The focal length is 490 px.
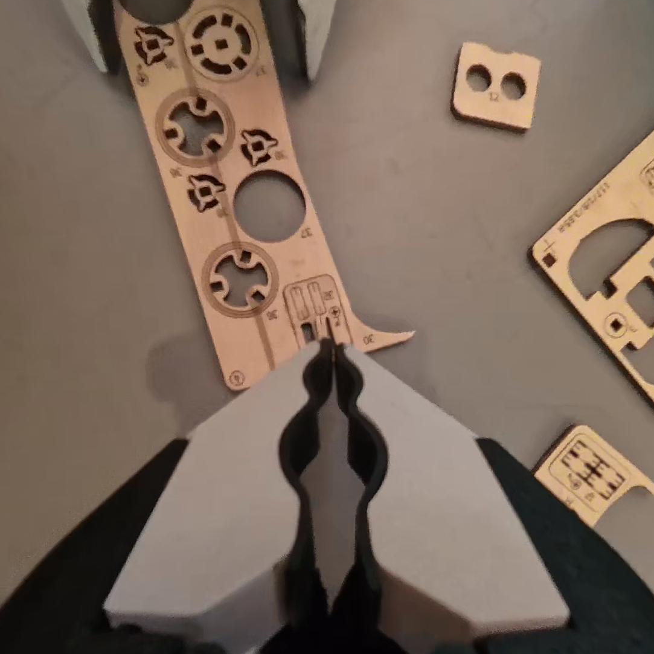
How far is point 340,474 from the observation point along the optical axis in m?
0.166

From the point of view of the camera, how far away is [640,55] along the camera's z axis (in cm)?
19.7

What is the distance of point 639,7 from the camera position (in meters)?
0.199

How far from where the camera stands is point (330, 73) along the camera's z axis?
18.4 centimetres

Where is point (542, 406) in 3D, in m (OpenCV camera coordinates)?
(0.080, 0.032, 0.176)

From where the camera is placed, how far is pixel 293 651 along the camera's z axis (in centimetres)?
15.5

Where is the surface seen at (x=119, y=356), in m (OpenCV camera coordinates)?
(-0.069, 0.013, 0.164)

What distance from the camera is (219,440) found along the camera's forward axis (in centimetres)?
9.4

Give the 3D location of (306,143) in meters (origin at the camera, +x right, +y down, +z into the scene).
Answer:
(-0.007, -0.060, 0.181)

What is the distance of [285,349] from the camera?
0.552 ft

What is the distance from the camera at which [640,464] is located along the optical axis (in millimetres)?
177

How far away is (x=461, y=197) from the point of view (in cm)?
18.4
